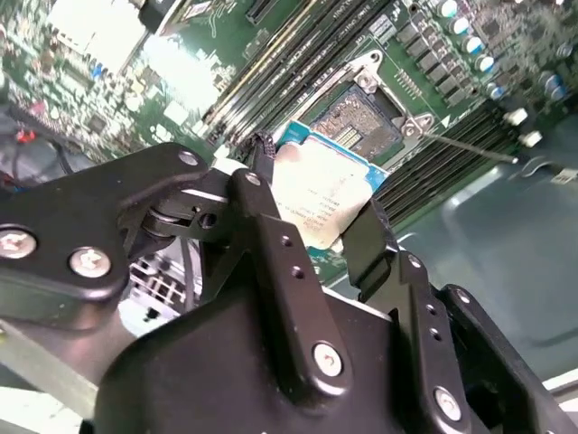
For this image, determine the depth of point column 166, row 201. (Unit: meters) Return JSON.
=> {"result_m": 0.10}
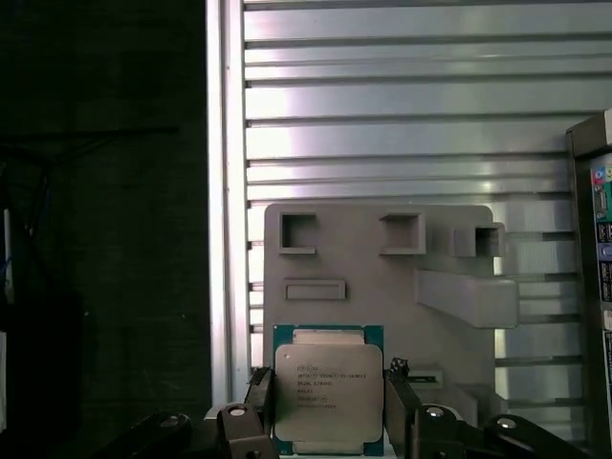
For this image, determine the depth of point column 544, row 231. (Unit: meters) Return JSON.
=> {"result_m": 0.37}
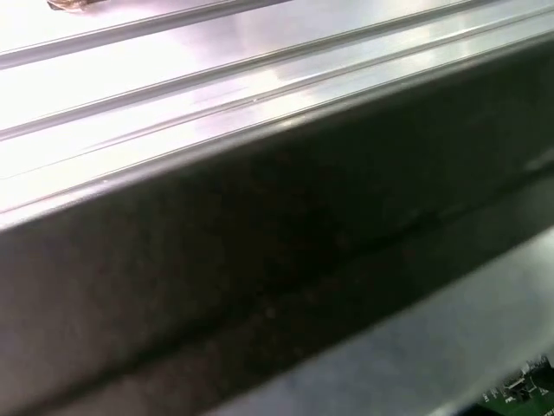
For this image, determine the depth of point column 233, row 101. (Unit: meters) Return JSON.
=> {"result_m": 0.19}
